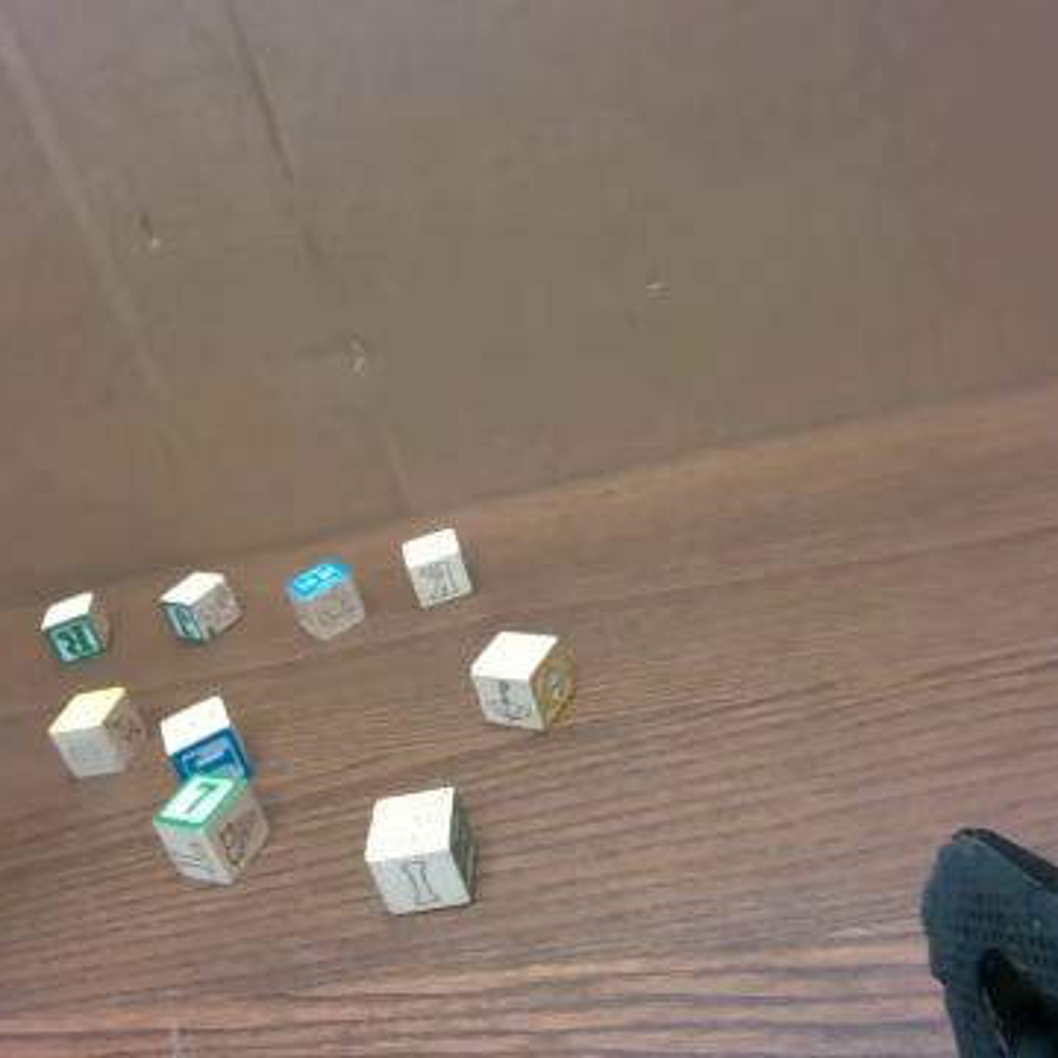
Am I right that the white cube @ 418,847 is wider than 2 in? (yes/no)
no
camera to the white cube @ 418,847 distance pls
~325 mm
